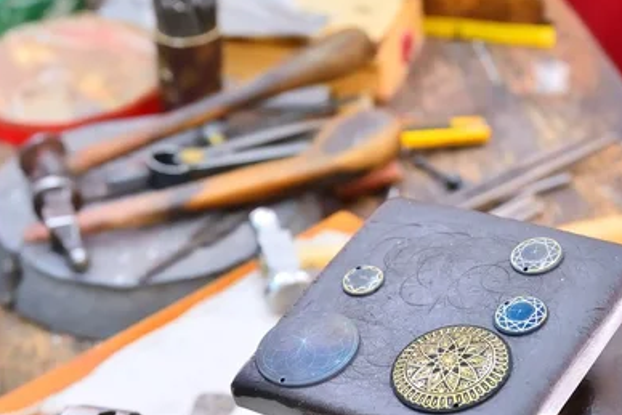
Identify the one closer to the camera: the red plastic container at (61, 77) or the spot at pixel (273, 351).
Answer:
The spot at pixel (273, 351), I think.
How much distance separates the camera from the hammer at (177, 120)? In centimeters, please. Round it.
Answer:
92 cm.
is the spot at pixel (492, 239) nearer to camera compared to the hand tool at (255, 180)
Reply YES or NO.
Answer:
YES
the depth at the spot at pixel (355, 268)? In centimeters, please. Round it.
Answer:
Depth: 66 cm.
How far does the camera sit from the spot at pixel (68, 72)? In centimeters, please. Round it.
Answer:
100 cm from the camera.
